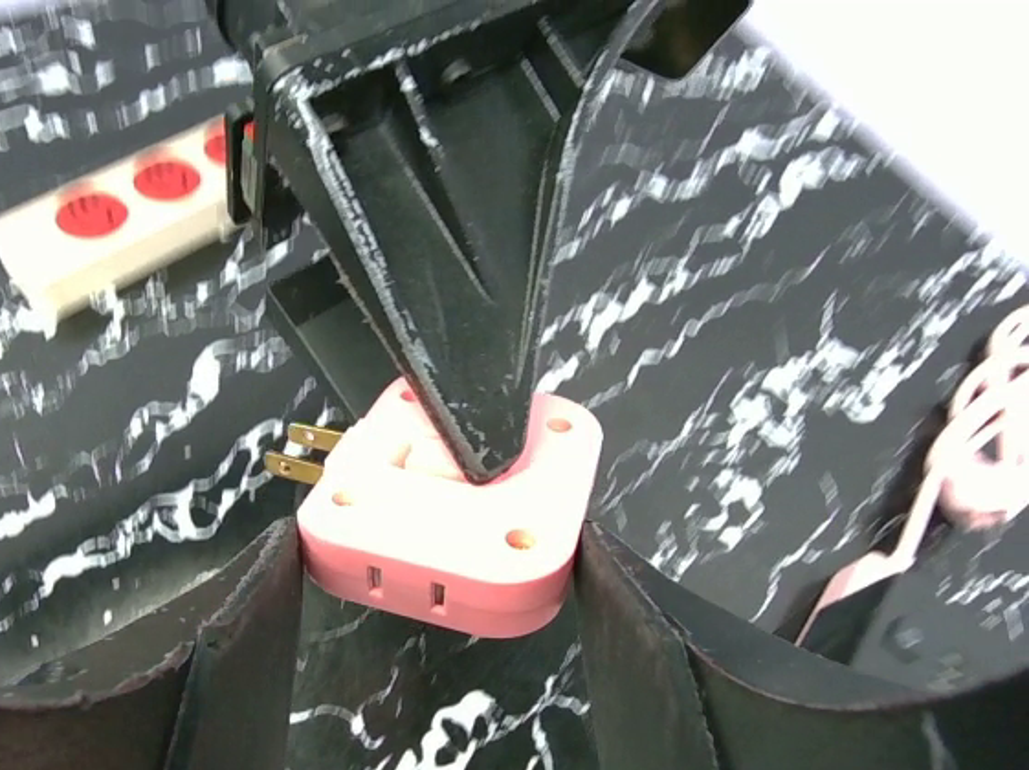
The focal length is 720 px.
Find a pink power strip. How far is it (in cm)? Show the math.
Pixel: (415, 541)
Edge pixels: (323, 472), (579, 530)
Size in the image = sqrt((579 - 323)^2 + (530 - 472)^2) = 262 px
Actual size: about 5.3 cm
Depth = focal length * actual size / size in the image = 720 * 5.3 / 262 = 14.6 cm
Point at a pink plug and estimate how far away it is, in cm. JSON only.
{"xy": [978, 486], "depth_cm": 38.6}
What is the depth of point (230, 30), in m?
0.186
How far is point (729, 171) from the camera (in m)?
0.511
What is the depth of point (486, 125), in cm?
15.3
